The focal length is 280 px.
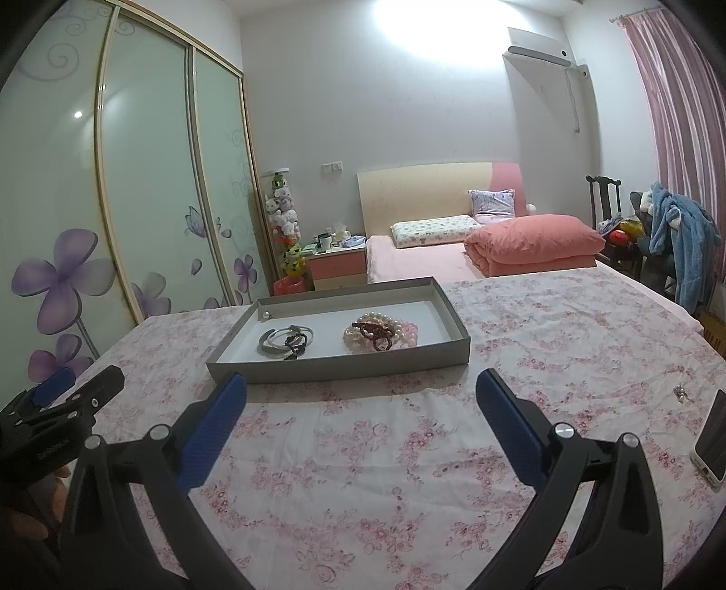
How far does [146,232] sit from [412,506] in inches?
54.78

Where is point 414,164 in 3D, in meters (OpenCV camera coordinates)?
(0.445, -1.112, 2.145)

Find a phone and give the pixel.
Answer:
(713, 443)

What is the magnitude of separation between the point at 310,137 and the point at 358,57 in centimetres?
89.1

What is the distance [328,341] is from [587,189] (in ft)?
10.47

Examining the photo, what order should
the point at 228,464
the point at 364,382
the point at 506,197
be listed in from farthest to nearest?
the point at 506,197
the point at 364,382
the point at 228,464

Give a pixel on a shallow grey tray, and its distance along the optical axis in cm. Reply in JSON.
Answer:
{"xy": [344, 370], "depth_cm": 30.3}

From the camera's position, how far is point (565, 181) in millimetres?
2071

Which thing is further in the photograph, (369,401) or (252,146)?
(252,146)

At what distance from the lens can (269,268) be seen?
239.3 centimetres

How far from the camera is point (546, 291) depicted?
0.42 metres

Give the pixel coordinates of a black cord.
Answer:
(300, 348)

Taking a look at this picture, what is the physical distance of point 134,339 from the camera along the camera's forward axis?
49.2 centimetres

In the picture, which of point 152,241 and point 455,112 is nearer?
point 152,241

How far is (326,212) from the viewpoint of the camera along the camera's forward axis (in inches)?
91.29

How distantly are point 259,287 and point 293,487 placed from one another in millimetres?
2153

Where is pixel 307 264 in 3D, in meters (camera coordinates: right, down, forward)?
(-0.438, -0.256, 2.233)

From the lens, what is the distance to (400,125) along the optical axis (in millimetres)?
2024

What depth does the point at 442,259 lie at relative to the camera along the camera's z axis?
1.60 metres

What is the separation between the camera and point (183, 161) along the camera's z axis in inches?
48.34
